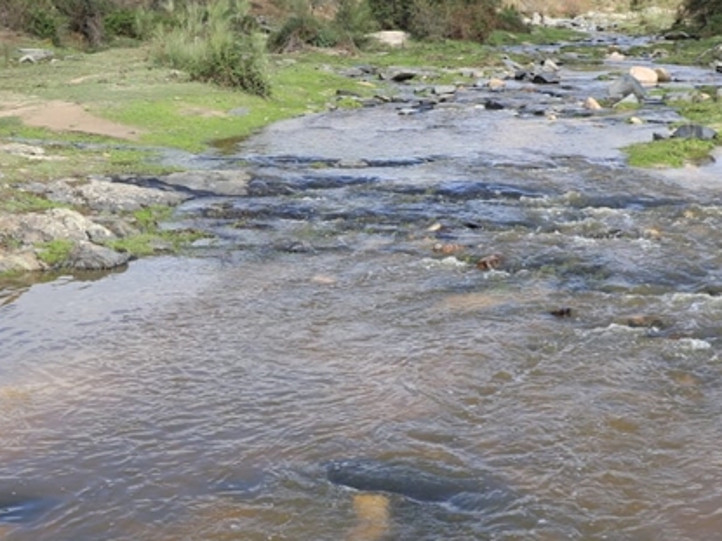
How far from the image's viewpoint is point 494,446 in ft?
27.3

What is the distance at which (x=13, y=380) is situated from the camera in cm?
1031

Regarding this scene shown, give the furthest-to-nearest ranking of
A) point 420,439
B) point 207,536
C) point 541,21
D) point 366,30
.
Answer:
point 541,21, point 366,30, point 420,439, point 207,536

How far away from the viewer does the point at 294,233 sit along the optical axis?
1623cm

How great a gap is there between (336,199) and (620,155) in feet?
25.3

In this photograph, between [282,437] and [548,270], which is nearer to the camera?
[282,437]

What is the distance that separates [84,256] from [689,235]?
9.57 metres

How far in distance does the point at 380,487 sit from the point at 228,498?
1.23 metres

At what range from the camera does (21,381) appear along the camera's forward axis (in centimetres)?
1025

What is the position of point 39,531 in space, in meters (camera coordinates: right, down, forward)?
(-2.45, 2.00, 7.20)

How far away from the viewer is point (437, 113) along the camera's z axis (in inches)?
1193

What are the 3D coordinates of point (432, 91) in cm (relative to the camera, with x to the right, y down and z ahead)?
(270, -659, 3553)

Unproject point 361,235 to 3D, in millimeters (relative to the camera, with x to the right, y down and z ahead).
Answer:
(18, -565, 15990)

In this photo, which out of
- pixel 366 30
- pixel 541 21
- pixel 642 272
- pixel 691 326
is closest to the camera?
pixel 691 326

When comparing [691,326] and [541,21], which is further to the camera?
[541,21]

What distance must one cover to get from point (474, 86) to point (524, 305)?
26.3 m

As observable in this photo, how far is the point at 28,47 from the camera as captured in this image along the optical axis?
4006 centimetres

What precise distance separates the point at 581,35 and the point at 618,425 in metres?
56.2

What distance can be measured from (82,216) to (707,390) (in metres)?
11.3

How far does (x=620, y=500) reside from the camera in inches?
288

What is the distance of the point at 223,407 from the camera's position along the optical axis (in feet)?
30.7

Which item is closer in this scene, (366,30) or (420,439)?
(420,439)

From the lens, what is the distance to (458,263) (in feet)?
46.2
